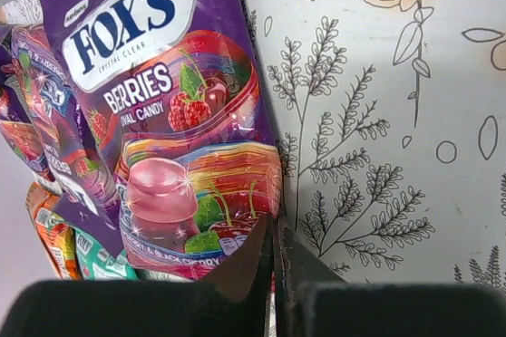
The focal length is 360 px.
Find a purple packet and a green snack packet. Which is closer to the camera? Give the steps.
Purple packet: at (84, 177), depth ≈ 24.7 cm
Green snack packet: at (98, 264), depth ≈ 30.8 cm
Compare the depths: 24.7 < 30.8
Closer: purple packet
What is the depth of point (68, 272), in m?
0.399
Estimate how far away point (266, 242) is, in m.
0.109
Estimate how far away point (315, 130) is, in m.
0.127
